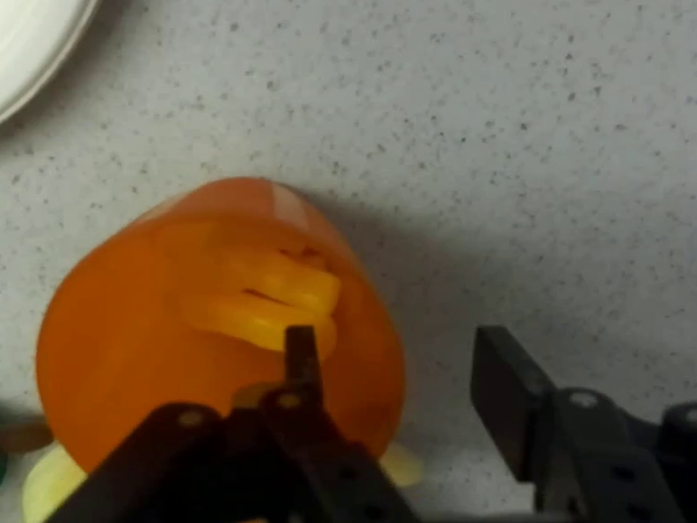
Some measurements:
Prompt: Let me know the depth of the point at column 216, row 121.
Response: 7.5in

Prompt: Tell me the distance from the viewpoint to the point at column 266, row 96.
Response: 7.5in

Prompt: which is nearer, the point at column 475, row 206 or the point at column 487, row 458
Response: the point at column 475, row 206

Prompt: What depth does the camera see the point at column 602, row 159 at?
Response: 8.0in

Prompt: How far is the point at column 671, row 232 away from the point at column 266, row 96?
Response: 5.0in

Prompt: So how far away from us is the point at column 569, row 232 in this picture?
Response: 8.3in

Prompt: What's the distance to the point at column 671, row 232 from the camera position?
Response: 8.4in

